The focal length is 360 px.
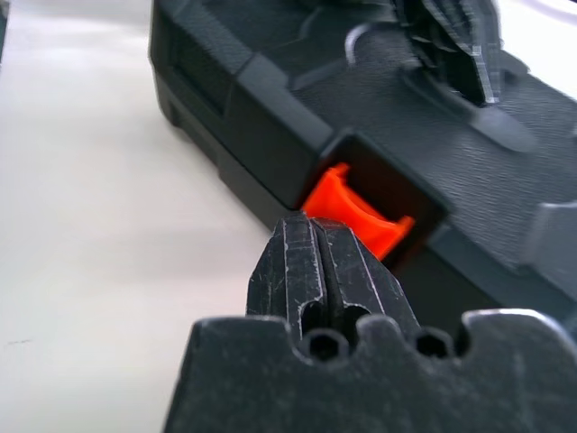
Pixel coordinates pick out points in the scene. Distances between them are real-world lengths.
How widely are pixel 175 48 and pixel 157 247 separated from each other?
0.252 ft

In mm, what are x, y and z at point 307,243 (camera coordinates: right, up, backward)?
(5, -6, -76)

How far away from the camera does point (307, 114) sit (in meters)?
0.11

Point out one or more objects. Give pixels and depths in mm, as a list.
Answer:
- orange latch (356,212): 98 mm

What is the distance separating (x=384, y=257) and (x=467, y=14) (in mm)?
90

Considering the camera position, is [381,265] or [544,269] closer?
[381,265]

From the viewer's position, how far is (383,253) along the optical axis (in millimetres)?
105

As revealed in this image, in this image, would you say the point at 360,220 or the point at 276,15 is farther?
the point at 276,15

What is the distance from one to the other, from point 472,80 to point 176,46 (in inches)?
4.33

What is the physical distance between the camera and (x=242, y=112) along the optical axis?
0.396 ft

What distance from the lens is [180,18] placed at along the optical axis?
12.7cm

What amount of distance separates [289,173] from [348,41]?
57 mm

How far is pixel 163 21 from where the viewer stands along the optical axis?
5.16 inches

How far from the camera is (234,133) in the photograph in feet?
0.42

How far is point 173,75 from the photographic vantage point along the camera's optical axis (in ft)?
0.46

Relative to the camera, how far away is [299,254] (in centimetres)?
7.2

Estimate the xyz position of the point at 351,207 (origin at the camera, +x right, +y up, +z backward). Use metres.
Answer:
(0.018, 0.002, -0.099)
